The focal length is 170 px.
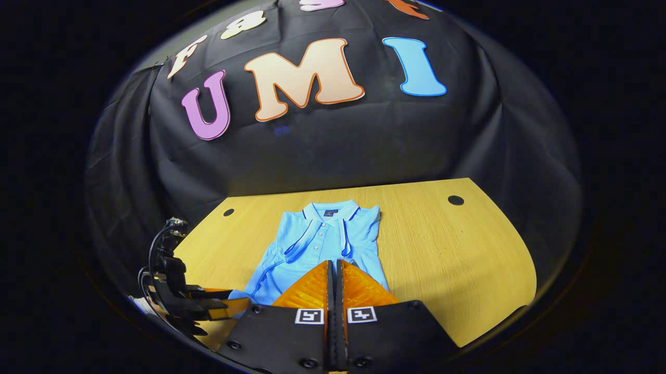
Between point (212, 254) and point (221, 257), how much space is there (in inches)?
1.78

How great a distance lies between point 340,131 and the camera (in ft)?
1.590

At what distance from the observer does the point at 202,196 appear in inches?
24.85

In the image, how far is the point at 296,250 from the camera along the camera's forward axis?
13.95 inches

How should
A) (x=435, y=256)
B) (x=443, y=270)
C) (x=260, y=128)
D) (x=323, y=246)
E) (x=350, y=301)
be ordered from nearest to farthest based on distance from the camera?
(x=350, y=301) < (x=443, y=270) < (x=435, y=256) < (x=323, y=246) < (x=260, y=128)

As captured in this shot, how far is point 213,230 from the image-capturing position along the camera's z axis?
18.63 inches

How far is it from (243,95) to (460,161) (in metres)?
0.834

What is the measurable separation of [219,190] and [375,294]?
2.563 feet

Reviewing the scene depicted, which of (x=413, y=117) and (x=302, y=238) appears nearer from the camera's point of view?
(x=302, y=238)

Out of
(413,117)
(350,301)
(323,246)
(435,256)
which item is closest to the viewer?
(350,301)

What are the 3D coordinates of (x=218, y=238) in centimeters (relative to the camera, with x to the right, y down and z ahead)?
(-38.0, 17.7, 43.6)

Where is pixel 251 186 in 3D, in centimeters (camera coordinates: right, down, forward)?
(-34.1, -2.3, 63.1)

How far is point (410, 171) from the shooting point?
1.785 ft

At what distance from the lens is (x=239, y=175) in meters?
0.601

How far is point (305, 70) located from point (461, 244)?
2.207 ft

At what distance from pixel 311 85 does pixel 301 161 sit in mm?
292

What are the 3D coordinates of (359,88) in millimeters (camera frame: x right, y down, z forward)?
(77, -345, 402)

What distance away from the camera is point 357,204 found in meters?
0.505

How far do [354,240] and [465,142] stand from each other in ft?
1.879

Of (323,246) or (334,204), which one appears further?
(334,204)

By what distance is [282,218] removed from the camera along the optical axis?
0.473 m

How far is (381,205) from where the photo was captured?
1.571ft

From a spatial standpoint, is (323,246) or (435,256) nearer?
(435,256)
